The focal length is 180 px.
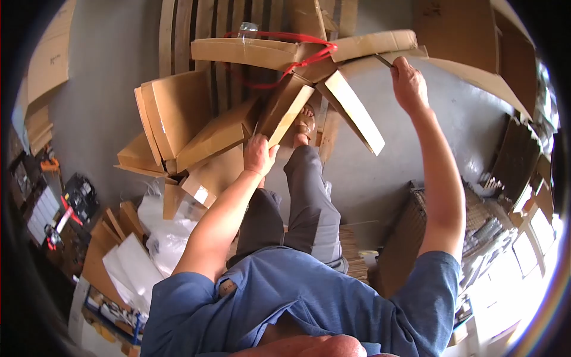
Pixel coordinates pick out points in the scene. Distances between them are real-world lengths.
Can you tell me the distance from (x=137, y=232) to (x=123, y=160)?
1.106m

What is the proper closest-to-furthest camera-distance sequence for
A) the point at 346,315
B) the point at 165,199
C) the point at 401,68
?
1. the point at 346,315
2. the point at 401,68
3. the point at 165,199

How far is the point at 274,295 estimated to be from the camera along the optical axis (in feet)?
0.764

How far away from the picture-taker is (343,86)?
1.434 ft

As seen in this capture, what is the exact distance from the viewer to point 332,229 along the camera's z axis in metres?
0.520

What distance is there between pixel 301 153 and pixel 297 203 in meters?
0.198

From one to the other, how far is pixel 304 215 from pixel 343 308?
13.75 inches

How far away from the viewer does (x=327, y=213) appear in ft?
1.737

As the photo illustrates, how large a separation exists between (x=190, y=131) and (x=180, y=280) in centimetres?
68.9

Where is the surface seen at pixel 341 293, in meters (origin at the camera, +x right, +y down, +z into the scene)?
(0.089, 0.188, 0.236)

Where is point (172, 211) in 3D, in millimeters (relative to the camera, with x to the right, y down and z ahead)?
(-544, 176, 751)

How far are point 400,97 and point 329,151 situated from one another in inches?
30.87

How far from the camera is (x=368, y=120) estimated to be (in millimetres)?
500

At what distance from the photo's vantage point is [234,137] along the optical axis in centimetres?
51.2

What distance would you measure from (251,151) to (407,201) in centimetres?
148.4

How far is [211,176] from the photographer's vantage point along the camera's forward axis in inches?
28.26

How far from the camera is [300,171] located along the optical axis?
0.599 meters

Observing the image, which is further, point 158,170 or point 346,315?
point 158,170

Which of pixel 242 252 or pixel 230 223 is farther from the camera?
pixel 242 252

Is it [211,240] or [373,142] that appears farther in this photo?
[373,142]

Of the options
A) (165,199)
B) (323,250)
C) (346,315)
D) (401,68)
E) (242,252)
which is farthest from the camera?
(165,199)

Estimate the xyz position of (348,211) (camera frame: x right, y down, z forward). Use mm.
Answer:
(552, 325, 1522)

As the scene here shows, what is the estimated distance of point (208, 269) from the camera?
268mm
